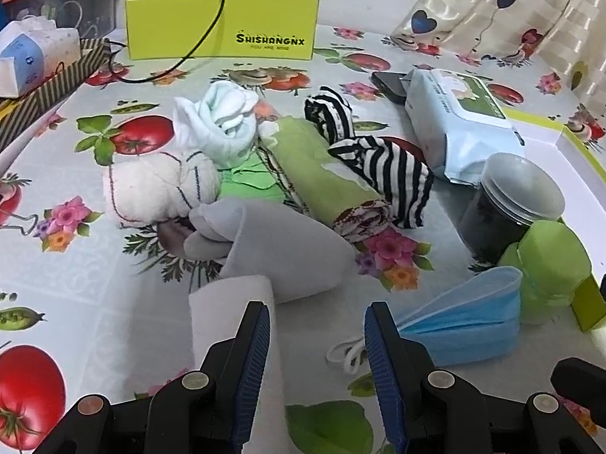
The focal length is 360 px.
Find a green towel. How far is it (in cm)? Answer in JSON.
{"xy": [333, 193], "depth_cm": 22.3}
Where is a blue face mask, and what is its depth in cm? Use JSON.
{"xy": [471, 323], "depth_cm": 17.6}
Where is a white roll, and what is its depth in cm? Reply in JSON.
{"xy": [218, 308], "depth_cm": 17.7}
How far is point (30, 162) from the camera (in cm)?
26.3
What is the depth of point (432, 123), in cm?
28.6
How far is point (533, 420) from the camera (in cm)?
5.9
